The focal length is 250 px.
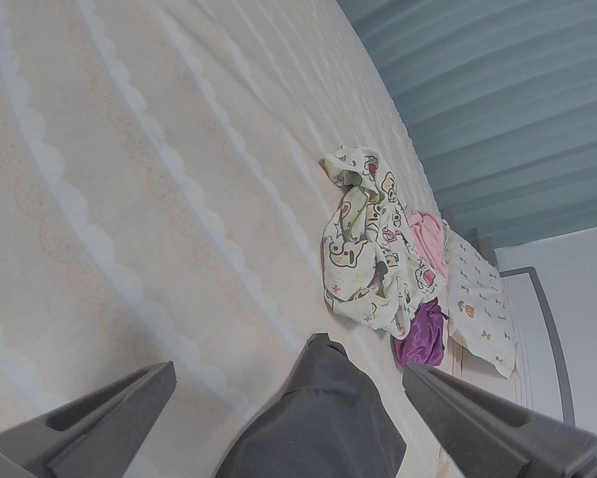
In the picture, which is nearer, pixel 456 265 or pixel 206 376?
pixel 206 376

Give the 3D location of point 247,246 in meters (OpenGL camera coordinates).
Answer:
(-0.042, -0.006, -0.205)

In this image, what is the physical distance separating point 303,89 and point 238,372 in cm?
38.4

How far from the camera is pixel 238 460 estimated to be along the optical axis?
13.2 centimetres

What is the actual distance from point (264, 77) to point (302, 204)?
0.561ft

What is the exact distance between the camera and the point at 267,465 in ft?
0.465

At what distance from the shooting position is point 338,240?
0.291 m

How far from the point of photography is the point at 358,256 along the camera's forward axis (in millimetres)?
266

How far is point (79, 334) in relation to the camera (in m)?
0.098

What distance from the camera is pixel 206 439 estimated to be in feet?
0.437

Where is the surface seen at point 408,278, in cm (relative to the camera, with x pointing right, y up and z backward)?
(18.5, -6.5, -39.6)

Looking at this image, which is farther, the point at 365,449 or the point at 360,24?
the point at 360,24

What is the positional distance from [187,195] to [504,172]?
170.1 centimetres

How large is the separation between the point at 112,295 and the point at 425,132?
161.2cm

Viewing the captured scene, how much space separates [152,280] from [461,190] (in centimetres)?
171.8

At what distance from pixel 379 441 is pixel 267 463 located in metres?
0.178

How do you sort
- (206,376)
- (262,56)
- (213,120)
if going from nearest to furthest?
(206,376) < (213,120) < (262,56)

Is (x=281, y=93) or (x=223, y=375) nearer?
(x=223, y=375)

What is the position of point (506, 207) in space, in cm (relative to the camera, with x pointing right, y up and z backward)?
(131.2, 21.0, -129.8)

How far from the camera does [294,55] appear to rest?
1.203ft

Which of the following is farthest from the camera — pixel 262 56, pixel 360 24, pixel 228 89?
pixel 360 24

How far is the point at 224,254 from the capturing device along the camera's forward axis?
0.187 meters

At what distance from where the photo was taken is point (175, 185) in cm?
16.6
